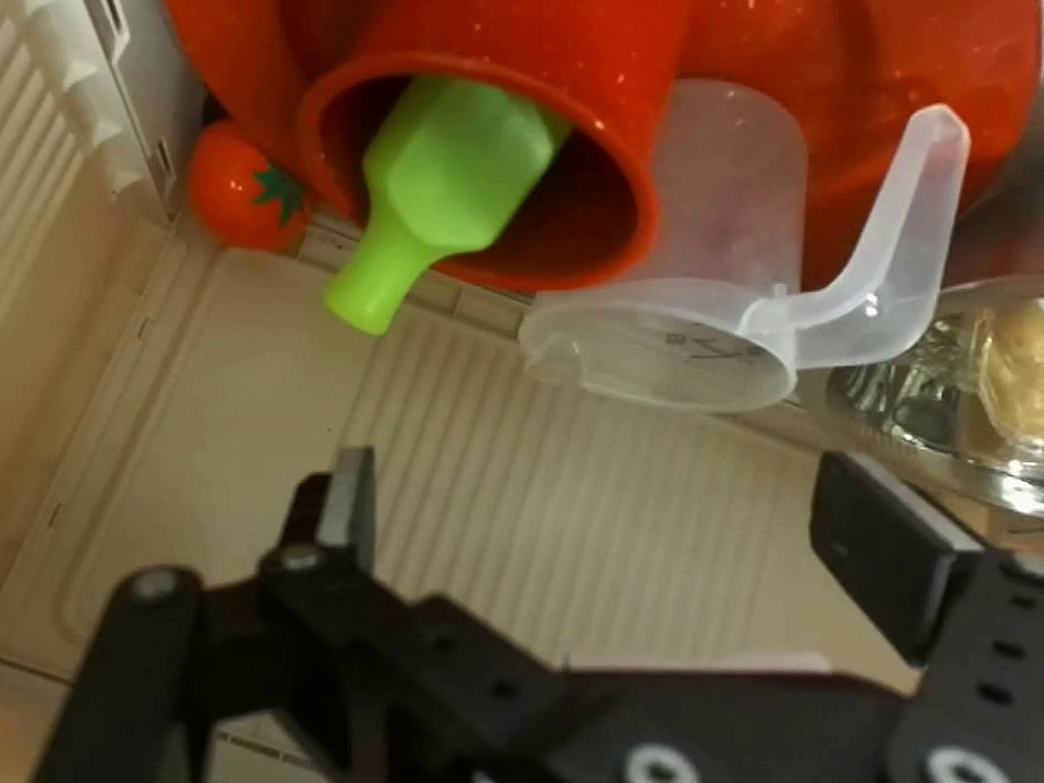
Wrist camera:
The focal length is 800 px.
The toy tomato at (248, 189) measures 5.9 cm across.
The range from the camera to the toy tomato at (248, 189) is 34.1 cm.
The real-world distance between the glassy tray at (1004, 393) and the toy tomato at (248, 189) is approximately 28.3 cm.
In the depth comparison of the red cup at (555, 56) and the glassy tray at (1004, 393), the closer one is the red cup.
